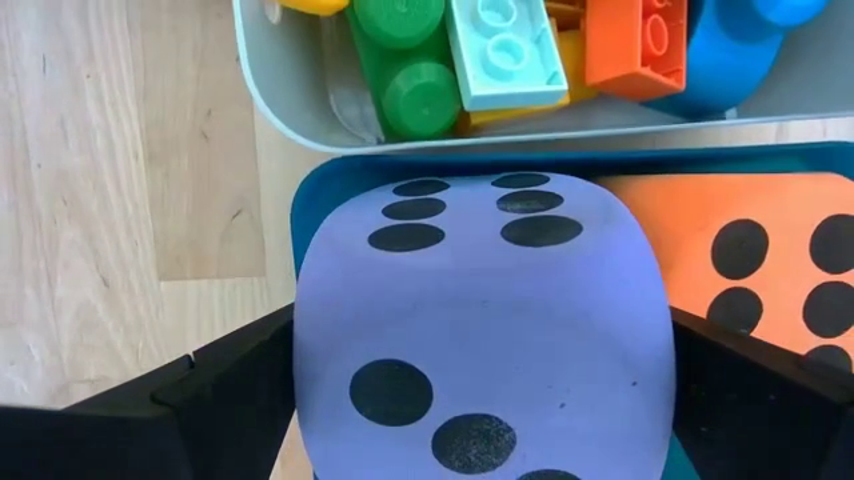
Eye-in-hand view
> Is the teal rectangular bin at pixel <314, 200> less than 3 cm away from the gripper tips or not? Reply YES or NO.
NO
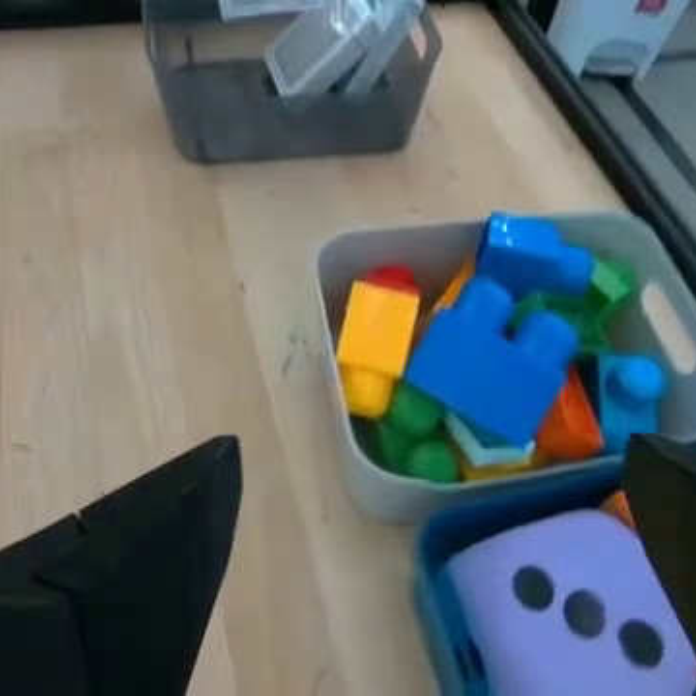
> Is the purple die at pixel <571, 600> less than 9.1 cm away from the gripper tips or not? Reply YES or NO.
NO
